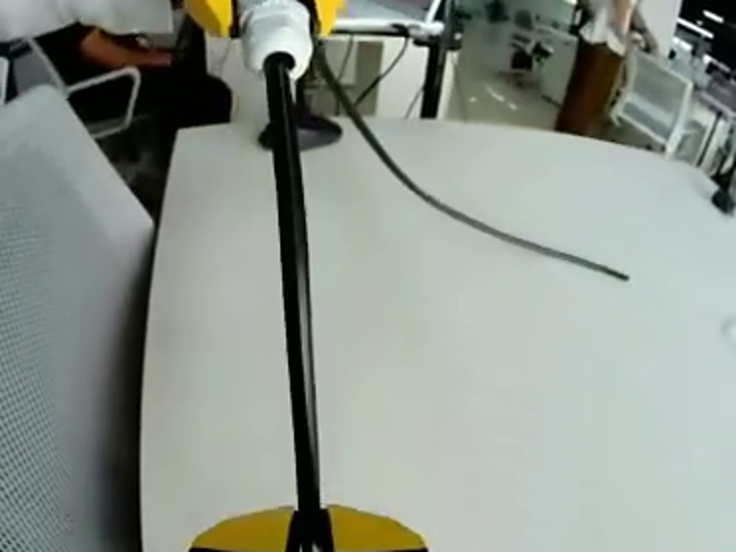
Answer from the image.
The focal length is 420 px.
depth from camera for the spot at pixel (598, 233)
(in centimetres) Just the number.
43.4
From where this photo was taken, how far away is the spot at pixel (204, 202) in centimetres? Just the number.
36.7
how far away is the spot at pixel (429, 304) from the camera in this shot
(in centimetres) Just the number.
30.6
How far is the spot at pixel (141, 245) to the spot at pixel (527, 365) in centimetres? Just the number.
32.0
